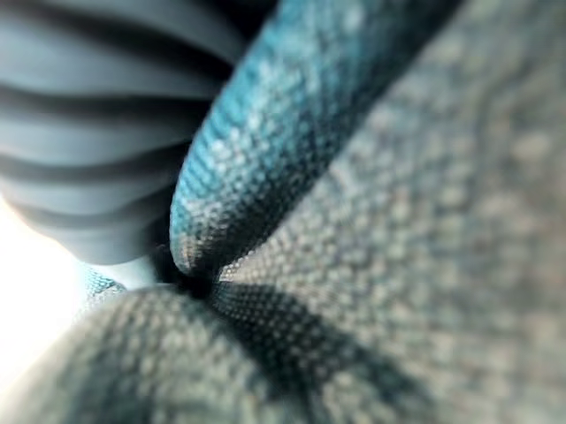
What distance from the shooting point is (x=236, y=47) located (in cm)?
4.0

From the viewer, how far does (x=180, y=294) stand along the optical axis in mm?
68

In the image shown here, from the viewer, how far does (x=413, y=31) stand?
0.102ft

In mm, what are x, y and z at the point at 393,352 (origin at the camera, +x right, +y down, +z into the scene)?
(13, 15, 30)

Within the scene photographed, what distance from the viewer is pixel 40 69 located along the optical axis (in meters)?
0.043

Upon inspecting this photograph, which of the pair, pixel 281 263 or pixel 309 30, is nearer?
pixel 309 30

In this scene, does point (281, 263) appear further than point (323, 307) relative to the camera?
Yes

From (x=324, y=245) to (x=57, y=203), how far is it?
0.206 ft

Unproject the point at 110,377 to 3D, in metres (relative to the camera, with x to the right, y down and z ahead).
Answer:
(-0.020, 0.018, 0.031)

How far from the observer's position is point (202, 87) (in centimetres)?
4.1

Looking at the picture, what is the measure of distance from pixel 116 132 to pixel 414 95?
0.055 meters

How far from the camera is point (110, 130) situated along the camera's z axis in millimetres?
54

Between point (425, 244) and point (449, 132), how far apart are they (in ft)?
0.059

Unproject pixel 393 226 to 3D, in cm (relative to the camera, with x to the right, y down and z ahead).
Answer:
(1.9, 0.1, 4.4)

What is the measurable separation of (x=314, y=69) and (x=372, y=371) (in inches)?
1.66

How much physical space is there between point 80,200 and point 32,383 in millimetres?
45

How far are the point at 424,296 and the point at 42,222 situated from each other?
0.279 ft

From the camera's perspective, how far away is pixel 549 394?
0.020 meters

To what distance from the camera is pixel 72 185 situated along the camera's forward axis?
6.1 cm

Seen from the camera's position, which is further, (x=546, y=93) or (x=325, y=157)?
(x=325, y=157)

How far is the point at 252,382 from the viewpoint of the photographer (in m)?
0.042
